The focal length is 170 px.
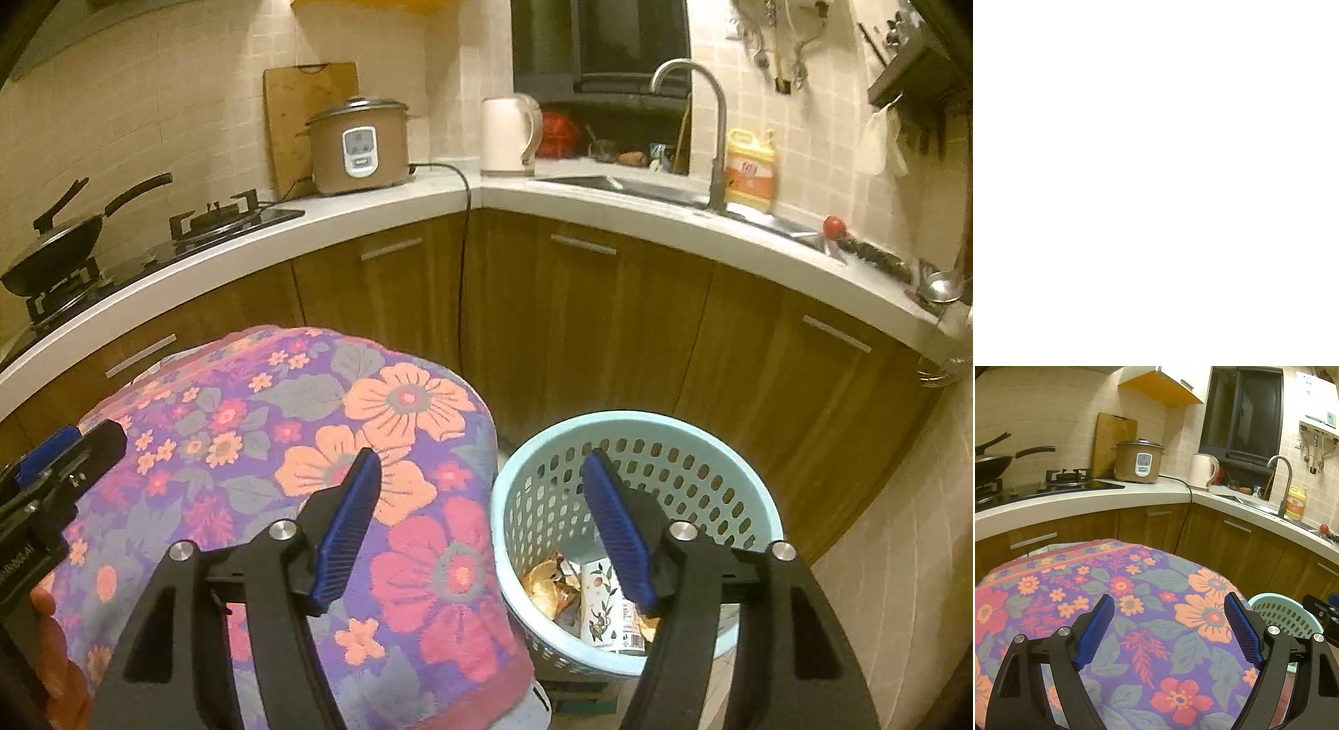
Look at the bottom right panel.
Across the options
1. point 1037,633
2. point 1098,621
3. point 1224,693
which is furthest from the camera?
point 1037,633

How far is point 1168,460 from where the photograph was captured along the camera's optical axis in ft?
4.215

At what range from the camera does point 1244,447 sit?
1.113 metres

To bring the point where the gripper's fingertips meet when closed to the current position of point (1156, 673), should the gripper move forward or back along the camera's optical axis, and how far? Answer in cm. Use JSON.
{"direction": "forward", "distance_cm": 3.7}

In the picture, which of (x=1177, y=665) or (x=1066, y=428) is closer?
(x=1177, y=665)

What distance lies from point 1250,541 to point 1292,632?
46.6cm

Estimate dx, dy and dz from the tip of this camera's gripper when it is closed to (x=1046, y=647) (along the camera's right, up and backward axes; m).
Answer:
(-0.063, -0.009, 0.070)

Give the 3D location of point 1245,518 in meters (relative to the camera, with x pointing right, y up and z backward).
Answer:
(0.401, 0.136, -0.702)

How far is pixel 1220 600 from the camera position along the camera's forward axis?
295 mm

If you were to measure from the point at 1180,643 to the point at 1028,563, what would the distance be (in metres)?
0.356

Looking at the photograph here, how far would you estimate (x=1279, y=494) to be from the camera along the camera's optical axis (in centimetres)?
98.2

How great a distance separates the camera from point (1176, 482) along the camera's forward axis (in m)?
1.158

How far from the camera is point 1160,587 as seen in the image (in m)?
0.315

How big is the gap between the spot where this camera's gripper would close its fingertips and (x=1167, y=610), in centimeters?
15.0

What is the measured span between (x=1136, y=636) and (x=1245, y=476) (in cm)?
140.4

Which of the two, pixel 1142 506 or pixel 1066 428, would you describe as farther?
pixel 1066 428

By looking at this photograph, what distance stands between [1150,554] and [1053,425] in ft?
3.047

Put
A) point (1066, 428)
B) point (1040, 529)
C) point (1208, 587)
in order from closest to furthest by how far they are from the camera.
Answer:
point (1208, 587)
point (1040, 529)
point (1066, 428)

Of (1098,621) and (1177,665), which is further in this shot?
(1177,665)

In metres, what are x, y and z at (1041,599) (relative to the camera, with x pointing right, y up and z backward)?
(-0.201, -0.087, -0.239)

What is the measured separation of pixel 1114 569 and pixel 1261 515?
65.6 centimetres

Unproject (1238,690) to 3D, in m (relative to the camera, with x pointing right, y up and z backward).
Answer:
(0.097, -0.177, -0.140)

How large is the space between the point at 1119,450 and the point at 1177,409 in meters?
0.745

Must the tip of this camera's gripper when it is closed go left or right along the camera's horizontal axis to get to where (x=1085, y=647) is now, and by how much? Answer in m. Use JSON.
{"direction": "left", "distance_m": 0.044}

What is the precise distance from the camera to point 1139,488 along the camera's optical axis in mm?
691

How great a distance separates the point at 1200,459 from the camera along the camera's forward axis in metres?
0.955

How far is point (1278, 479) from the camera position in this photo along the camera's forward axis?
3.124 feet
